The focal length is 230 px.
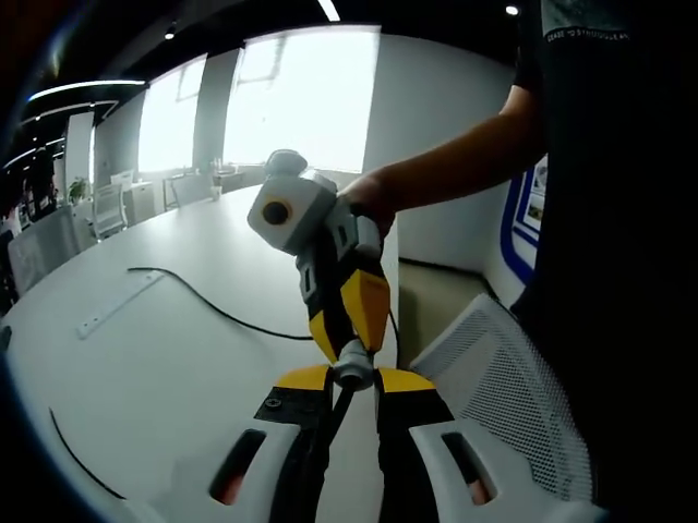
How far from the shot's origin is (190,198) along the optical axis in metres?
1.165

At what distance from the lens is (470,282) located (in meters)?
2.381

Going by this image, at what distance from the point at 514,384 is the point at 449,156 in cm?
27.2

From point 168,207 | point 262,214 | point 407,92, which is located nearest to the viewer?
point 262,214

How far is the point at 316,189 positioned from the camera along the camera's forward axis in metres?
0.190

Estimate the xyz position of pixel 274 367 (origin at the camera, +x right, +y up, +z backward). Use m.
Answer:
(-0.115, -0.153, -0.302)

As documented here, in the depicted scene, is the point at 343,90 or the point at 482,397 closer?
the point at 482,397

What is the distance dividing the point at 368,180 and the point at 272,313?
11.66 inches

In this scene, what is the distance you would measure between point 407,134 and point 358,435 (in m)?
2.463

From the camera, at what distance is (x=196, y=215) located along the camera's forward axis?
0.923m

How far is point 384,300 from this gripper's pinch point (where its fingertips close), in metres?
0.050

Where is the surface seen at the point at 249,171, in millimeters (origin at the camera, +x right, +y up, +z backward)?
(-1308, 1174, -2555)

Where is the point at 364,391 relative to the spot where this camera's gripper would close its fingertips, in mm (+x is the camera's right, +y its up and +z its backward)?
(14, -119, -171)

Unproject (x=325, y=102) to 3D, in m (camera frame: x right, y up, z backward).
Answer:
(-0.301, 1.807, -2.120)

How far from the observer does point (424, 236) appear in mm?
2450

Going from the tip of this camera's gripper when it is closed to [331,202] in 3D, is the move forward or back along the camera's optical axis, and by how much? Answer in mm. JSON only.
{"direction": "forward", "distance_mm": 84}

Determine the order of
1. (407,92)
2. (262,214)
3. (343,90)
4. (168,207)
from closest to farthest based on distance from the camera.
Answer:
1. (262,214)
2. (407,92)
3. (343,90)
4. (168,207)

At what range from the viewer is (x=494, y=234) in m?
2.124

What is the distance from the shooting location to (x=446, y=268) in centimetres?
256.6

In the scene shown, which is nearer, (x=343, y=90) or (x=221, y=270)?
(x=221, y=270)

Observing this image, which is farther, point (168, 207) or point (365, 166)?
point (168, 207)

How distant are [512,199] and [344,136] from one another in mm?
1838

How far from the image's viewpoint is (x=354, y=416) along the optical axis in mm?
248

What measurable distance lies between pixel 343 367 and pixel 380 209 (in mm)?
187

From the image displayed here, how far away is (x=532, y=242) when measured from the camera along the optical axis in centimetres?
141.9

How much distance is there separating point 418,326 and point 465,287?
97.0 centimetres

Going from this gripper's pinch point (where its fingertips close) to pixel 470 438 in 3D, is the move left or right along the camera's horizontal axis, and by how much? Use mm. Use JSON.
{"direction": "right", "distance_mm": 33}
